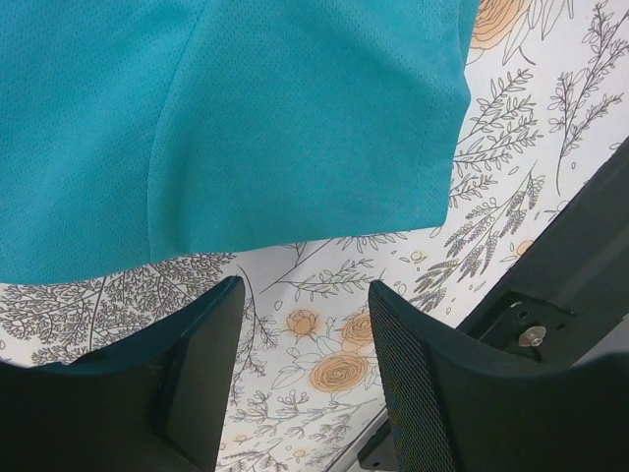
Measured from the fingertips, the teal cloth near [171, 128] is 7.6 cm away.
